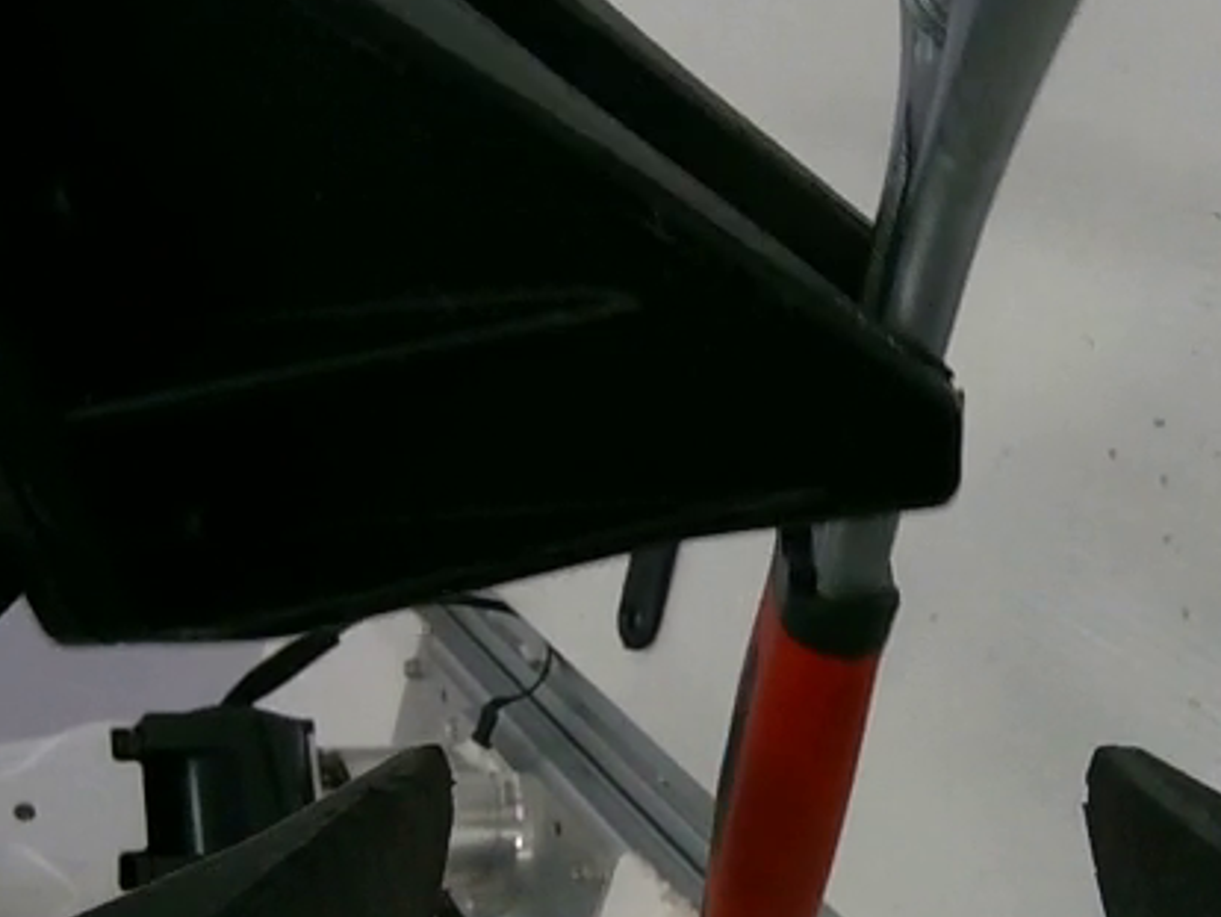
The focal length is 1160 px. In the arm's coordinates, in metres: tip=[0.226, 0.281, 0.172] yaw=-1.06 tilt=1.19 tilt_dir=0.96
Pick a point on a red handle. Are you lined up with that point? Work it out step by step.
Red handle: pixel (806, 685)
Spot straight below the gripper: (762, 780)
Offset right in the image ≈ 0.014 m
Offset up in the image ≈ 0.011 m
Image right, in the arm's axes = (cos(yaw), sin(yaw)) = (cos(-1.06), sin(-1.06)) = (0.489, -0.872)
Image up, in the arm's axes = (-sin(yaw), cos(yaw)) = (0.872, 0.489)
Move = offset right * image right + offset up * image up = 0.014 * (0.489, -0.872) + 0.011 * (0.872, 0.489) = (0.016, -0.007) m
New position = tip + move = (0.226, 0.281) + (0.016, -0.007) = (0.242, 0.274) m
Distance to move = sqrt(0.016^2 + (-0.007)^2) = 0.017 m
Lined up (within 0.02 m)? 0.017 < 0.02, so yes
